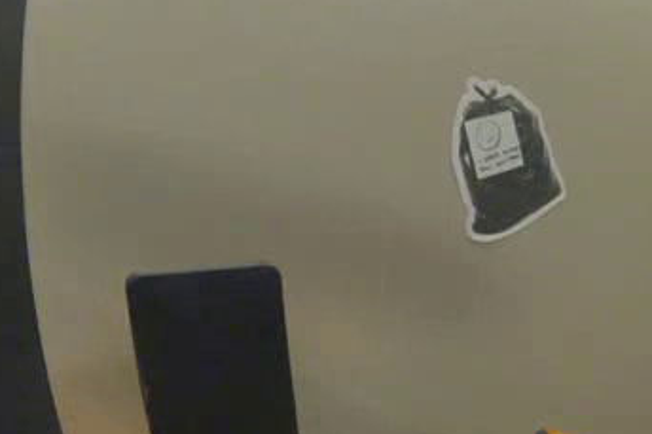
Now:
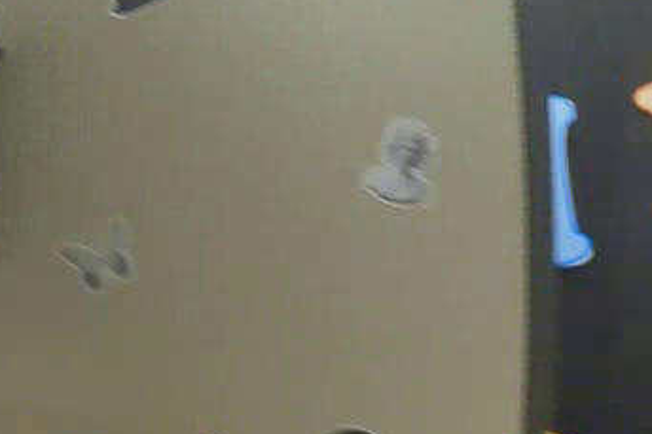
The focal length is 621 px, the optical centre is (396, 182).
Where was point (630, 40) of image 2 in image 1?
out of view
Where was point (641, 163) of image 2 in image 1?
out of view
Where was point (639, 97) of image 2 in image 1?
out of view
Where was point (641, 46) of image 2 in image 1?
out of view
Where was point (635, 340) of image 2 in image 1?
out of view
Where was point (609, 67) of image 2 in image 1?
out of view
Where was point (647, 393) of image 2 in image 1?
out of view
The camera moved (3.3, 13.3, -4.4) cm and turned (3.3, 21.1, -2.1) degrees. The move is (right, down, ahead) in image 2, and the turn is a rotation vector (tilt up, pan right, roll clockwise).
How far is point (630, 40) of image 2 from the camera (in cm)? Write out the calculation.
Same point in image 1: out of view, so can't triangulate
Depth by eye ≈ 100.6 cm
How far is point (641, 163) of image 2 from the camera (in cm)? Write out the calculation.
Same point in image 1: out of view, so can't triangulate
Depth by eye ≈ 97.2 cm
